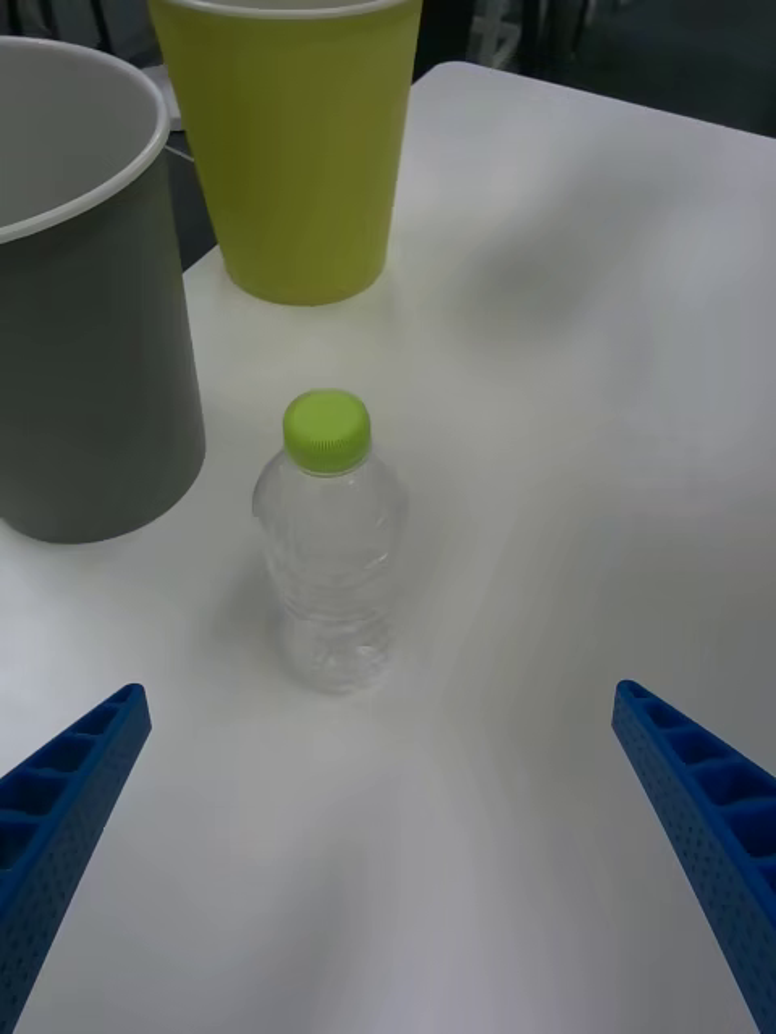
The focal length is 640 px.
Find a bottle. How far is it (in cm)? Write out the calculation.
Pixel: (332, 558)
Edge pixels: (265, 556), (401, 525)
Span in pixels = sqrt((401 - 265)^2 + (556 - 525)^2) = 139 px
True span: about 6.0 cm
Depth = focal length * true span / span in pixels = 640 * 6.0 / 139 = 27.6 cm
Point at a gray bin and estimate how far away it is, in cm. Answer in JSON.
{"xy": [83, 325], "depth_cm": 29.7}
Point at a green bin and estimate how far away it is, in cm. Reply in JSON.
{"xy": [291, 147], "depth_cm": 45.7}
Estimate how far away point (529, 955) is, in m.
0.309
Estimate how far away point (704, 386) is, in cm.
54.6
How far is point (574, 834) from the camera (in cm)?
34.1
